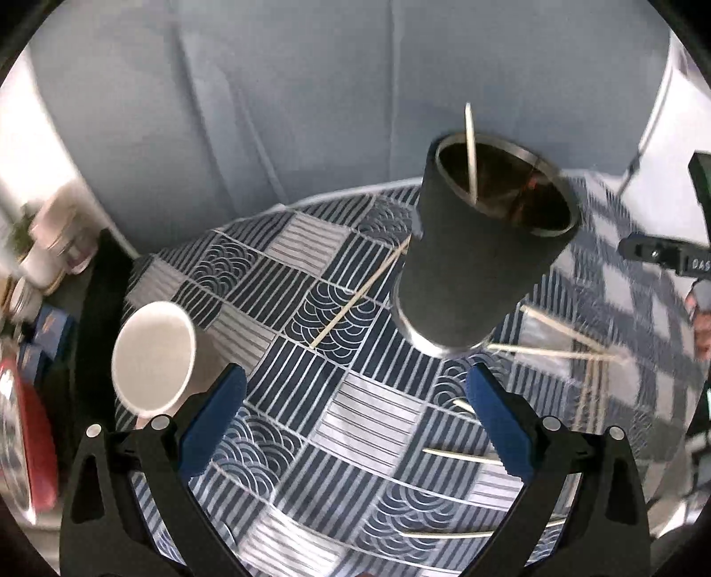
distance camera point (396, 382)
Reply in plain English.
Answer:
Looks like 23.3 cm.
what is distance of point (162, 422) to the camera
Reply in plain English.
Answer:
It's roughly 6.2 cm from the lens.
In this image, which is closer: point (574, 251) or point (299, 357)? Reply in plain English.
Answer:
Point (299, 357) is closer.
Between point (428, 466) and point (162, 422), what's the distance? Reply in plain English.
Answer:
roughly 21.0 cm
Report the point-to-point distance between point (305, 488) and point (574, 251). Reply in plain English.
Answer:
Roughly 45.9 cm in a straight line.
I need the actual distance from point (355, 394) to point (396, 382), not the on-screen one. Reply in plain English.
Answer:
roughly 3.8 cm
